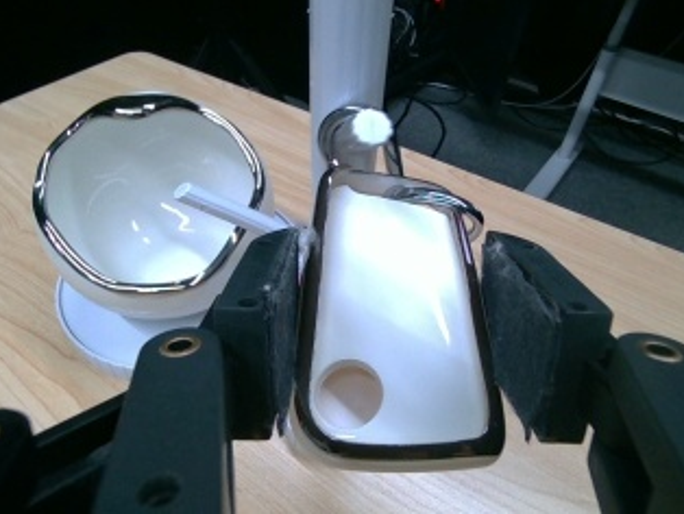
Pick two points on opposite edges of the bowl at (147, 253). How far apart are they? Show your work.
Real size ≈ 12.6 cm
Opposite edges: (85, 294), (206, 108)
Apparent size = √((206 - 85)² + (294 - 108)²) = 222 px
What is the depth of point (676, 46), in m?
1.469
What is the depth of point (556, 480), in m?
0.253
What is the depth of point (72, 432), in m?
0.065
